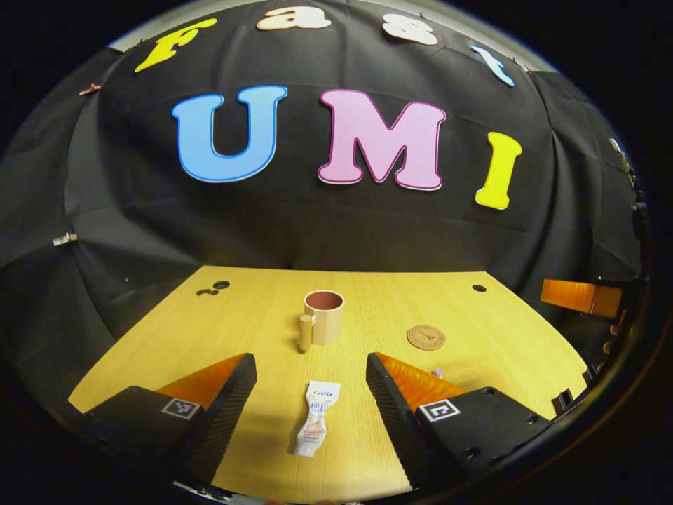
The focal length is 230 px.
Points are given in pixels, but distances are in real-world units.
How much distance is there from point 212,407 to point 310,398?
0.869ft

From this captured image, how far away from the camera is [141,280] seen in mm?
566

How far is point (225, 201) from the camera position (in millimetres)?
568

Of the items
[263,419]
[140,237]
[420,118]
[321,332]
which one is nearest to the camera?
[263,419]

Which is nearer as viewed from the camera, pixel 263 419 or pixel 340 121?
pixel 263 419

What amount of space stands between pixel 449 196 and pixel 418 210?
11.0cm

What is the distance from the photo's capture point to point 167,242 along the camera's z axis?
0.609 meters

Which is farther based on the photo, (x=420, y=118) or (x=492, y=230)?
(x=492, y=230)

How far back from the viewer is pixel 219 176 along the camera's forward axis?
51.3 cm

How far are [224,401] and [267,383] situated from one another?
11.56 inches

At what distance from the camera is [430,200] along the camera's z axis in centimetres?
58.5

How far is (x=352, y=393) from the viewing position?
29.7cm

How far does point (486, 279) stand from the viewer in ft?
2.251

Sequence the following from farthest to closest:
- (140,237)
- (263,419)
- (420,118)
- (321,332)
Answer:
(140,237) → (420,118) → (321,332) → (263,419)

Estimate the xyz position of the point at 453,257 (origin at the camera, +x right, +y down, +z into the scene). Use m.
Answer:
(0.399, 0.015, 0.687)

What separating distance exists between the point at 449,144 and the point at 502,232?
39.6cm

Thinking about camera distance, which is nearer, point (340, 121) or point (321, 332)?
point (321, 332)

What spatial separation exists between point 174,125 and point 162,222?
360mm

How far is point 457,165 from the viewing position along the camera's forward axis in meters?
0.522

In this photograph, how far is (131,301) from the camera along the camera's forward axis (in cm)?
52.5

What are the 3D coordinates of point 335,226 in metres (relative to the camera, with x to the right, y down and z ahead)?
(-0.002, -0.084, 0.626)

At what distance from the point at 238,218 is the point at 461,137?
0.701m

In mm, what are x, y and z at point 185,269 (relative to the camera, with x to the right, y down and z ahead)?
(-545, 69, 678)
